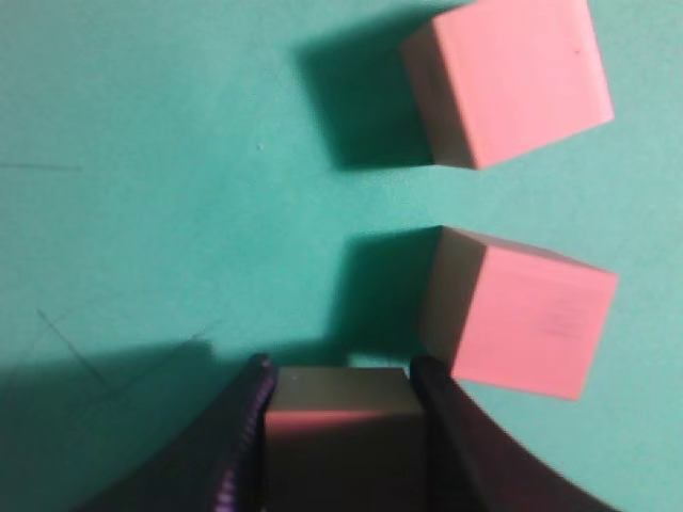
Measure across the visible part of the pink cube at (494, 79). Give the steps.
Physical size ≈ 3.9 cm
Edges: (418, 103), (598, 48)
Apparent size = √((598 - 418)² + (103 - 48)²) = 188 px
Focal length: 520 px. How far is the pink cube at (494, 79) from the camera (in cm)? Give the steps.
Distance = focal length · physical size / apparent size = 520 · 3.9 / 188 = 10.8 cm
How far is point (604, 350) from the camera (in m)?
0.149
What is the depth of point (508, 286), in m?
0.107
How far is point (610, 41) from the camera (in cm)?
13.3
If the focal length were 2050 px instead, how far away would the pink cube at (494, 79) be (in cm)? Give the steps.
Distance = focal length · physical size / apparent size = 2050 · 3.9 / 188 = 42.5 cm
